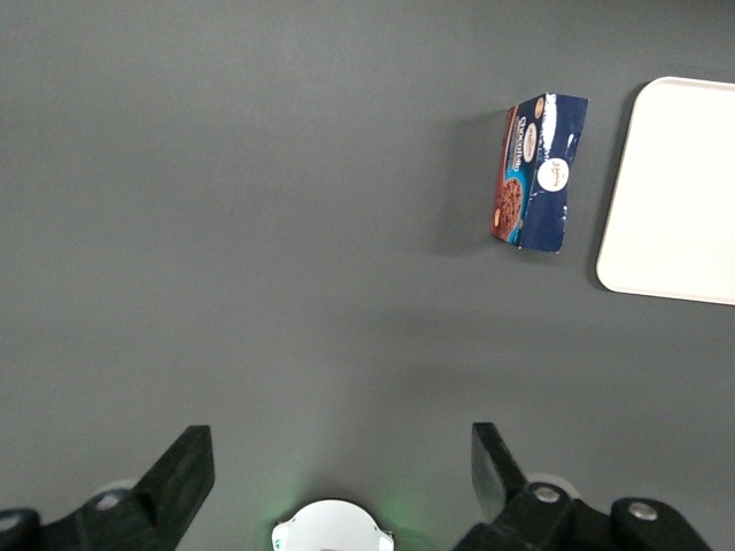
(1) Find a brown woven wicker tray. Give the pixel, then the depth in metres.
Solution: I can't see the brown woven wicker tray here.
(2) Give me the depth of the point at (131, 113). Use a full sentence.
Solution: The scene depth at the point at (131, 113) is 0.511 m.
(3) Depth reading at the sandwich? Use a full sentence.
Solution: The camera can't see the sandwich from here.
